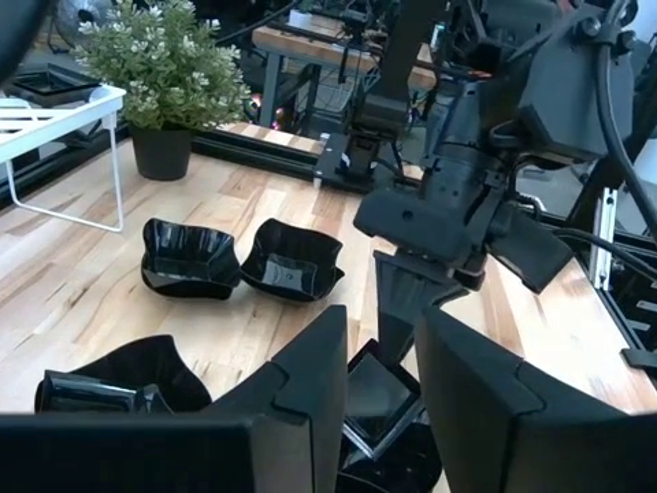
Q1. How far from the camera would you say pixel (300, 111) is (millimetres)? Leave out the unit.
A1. 2475

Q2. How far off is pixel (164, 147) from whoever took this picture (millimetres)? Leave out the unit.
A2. 556

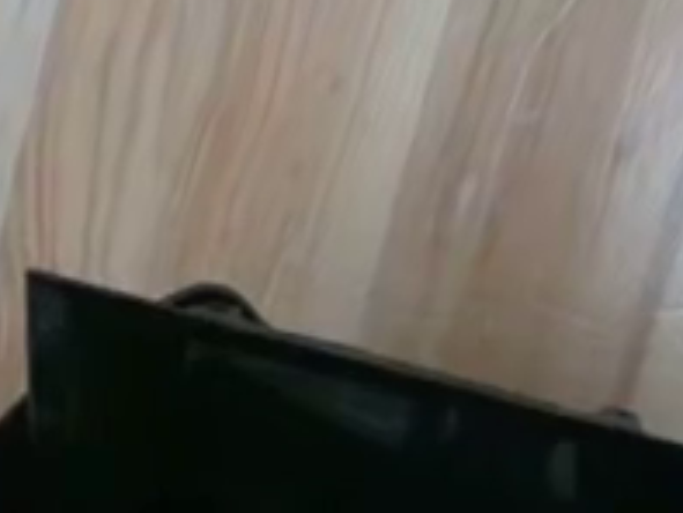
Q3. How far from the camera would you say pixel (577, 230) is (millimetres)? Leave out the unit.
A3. 139

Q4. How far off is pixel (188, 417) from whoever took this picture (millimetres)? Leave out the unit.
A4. 101

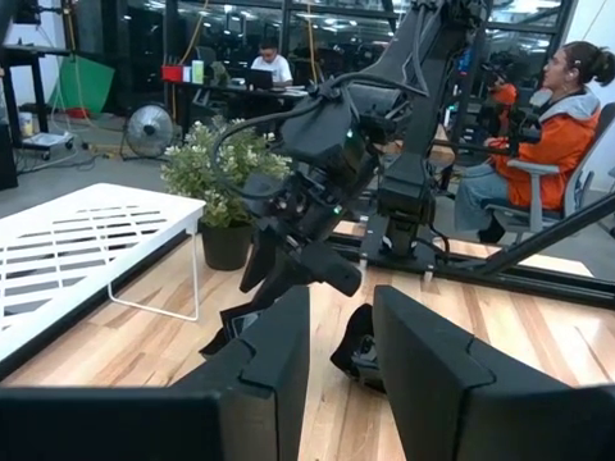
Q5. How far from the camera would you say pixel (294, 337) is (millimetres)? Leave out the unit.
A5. 75

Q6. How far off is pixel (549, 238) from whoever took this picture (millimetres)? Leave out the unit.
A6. 598

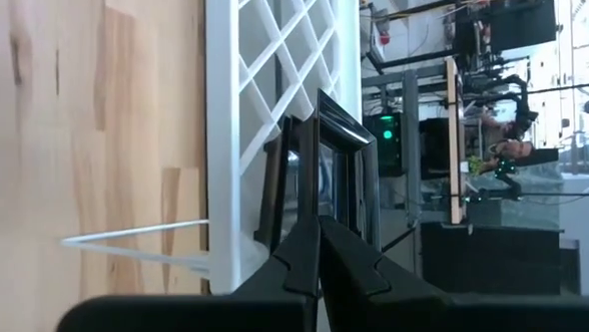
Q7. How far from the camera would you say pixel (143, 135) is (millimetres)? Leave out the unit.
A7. 260

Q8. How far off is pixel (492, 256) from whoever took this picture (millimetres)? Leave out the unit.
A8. 3294

